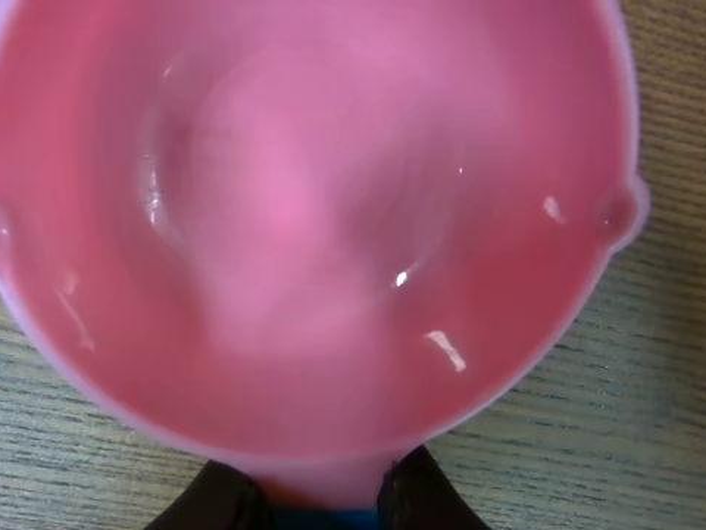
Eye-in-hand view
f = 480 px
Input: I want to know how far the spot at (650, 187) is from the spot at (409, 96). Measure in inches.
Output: 2.1 in
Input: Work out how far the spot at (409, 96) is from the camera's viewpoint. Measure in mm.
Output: 87 mm
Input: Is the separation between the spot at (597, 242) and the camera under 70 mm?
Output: no
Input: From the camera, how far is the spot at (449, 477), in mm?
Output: 107 mm
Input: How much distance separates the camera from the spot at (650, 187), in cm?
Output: 10.0 cm
